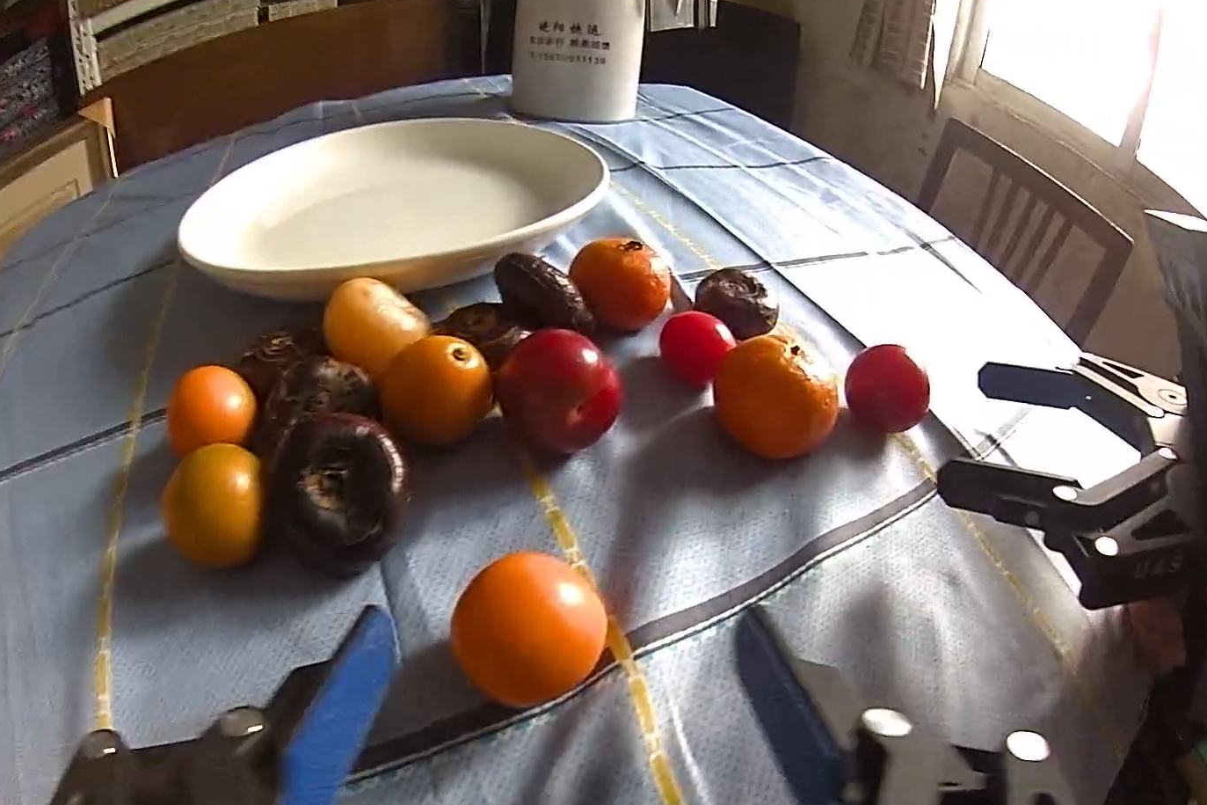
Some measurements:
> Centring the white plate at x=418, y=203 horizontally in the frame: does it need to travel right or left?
Right.
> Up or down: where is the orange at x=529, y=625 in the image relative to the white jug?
Down.
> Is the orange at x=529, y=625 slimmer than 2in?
Yes.
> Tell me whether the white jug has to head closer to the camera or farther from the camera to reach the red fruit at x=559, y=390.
Closer.
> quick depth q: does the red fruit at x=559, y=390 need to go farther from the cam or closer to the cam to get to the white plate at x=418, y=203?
Farther.
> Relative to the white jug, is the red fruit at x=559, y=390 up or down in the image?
Down.
